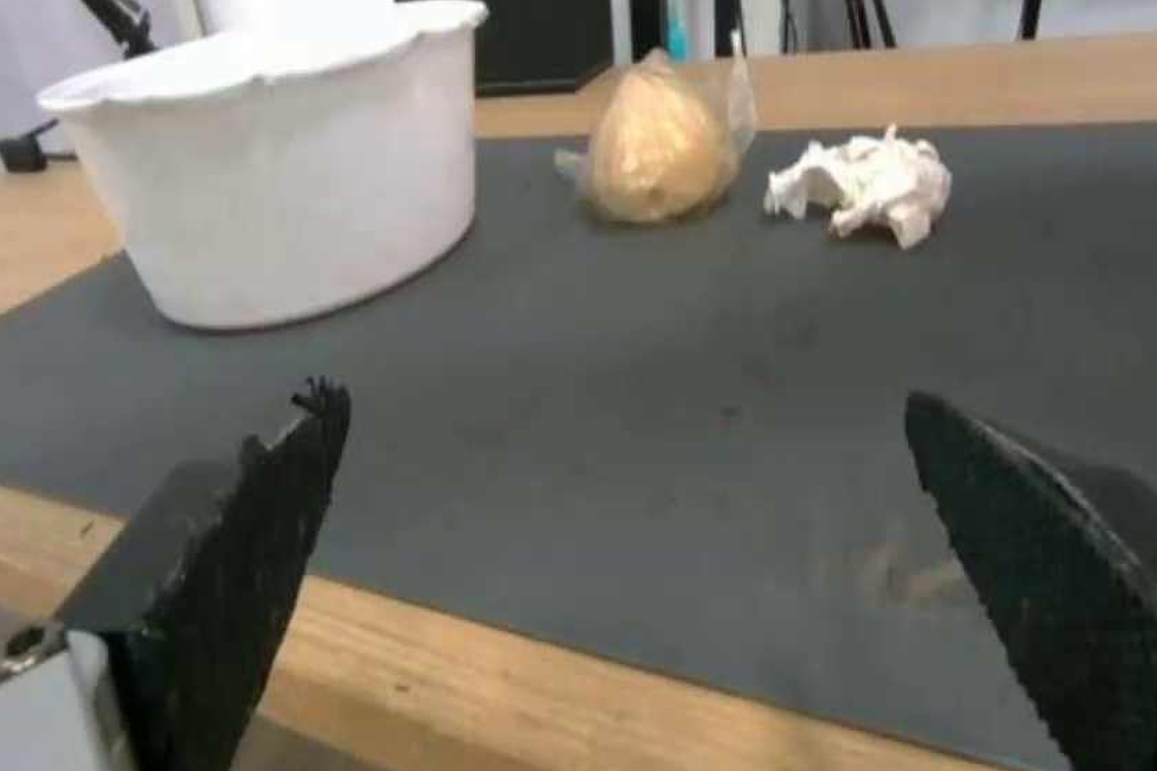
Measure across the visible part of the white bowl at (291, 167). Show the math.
Actual span ≈ 18.8 cm
Opposite edges: (107, 214), (472, 122)
Span in the image = sqrt((472 - 107)^2 + (214 - 122)^2) = 376 px
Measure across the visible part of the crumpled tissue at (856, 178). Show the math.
Actual span ≈ 8.0 cm
Opposite edges: (787, 165), (949, 196)
Span in the image = sqrt((949 - 787)^2 + (196 - 165)^2) = 165 px
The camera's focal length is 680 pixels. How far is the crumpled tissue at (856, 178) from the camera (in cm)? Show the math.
Distance = focal length * actual span / span in the image = 680 * 8.0 / 165 = 33.0 cm
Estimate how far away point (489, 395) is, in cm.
28.9
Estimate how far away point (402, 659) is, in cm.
19.5
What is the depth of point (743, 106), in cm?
46.6
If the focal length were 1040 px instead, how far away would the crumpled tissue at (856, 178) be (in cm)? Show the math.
Distance = focal length * actual span / span in the image = 1040 * 8.0 / 165 = 50.4 cm
